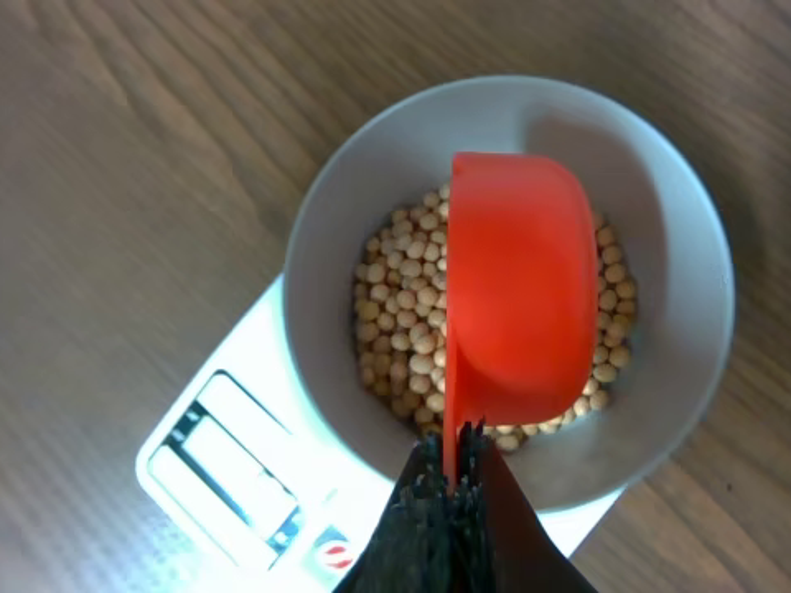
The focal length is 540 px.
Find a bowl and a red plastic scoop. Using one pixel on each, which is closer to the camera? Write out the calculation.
Bowl: at (493, 114), depth ≈ 16.0 cm
Red plastic scoop: at (521, 252), depth ≈ 11.2 cm
Compare the depths: 11.2 < 16.0
Answer: red plastic scoop
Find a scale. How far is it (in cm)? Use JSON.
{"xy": [251, 475], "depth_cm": 20.9}
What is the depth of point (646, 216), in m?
0.162
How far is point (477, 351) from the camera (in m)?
0.109
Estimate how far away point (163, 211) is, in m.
0.249
